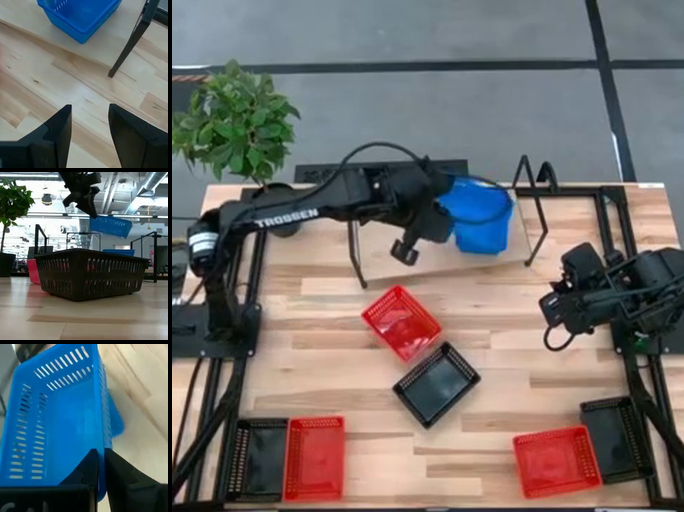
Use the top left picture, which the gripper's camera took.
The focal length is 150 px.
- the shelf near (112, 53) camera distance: 31 cm
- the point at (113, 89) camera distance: 33 cm
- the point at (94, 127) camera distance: 30 cm
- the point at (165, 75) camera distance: 34 cm
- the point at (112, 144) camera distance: 29 cm
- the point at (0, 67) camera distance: 34 cm
